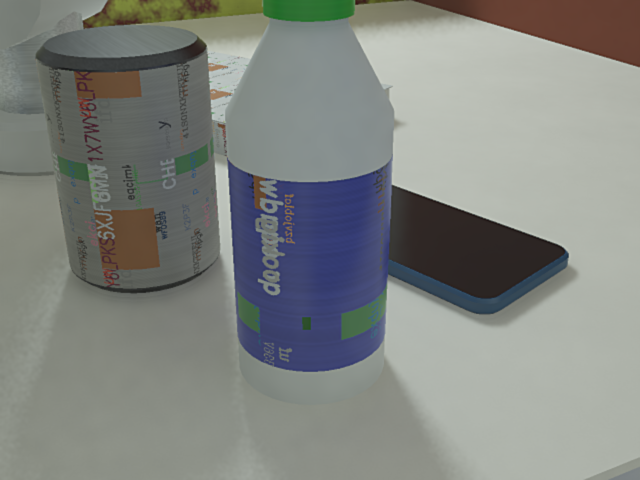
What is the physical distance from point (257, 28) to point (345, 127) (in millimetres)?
696

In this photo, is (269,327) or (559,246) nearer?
(269,327)

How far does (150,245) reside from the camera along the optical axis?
34.9 cm

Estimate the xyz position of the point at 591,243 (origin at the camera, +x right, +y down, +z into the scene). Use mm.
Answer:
(142, 2, 408)

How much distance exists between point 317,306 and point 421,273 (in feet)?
0.342

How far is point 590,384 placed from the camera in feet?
0.985

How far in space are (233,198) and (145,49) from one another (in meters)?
0.096

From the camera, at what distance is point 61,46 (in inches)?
13.05

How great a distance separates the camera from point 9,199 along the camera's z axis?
461mm

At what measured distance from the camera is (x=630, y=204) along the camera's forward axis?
453 millimetres

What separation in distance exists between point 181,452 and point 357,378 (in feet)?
0.228

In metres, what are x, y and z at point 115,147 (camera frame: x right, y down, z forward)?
(-0.086, -0.039, 0.326)

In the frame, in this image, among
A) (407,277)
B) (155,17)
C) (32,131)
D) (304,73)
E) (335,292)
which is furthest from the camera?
(155,17)

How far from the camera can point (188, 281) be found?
37.1 cm

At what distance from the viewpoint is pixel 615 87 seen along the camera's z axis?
26.62 inches

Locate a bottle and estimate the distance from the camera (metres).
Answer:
(310, 206), 0.253 metres

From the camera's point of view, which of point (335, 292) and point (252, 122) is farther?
point (335, 292)

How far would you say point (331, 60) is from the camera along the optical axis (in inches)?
9.64
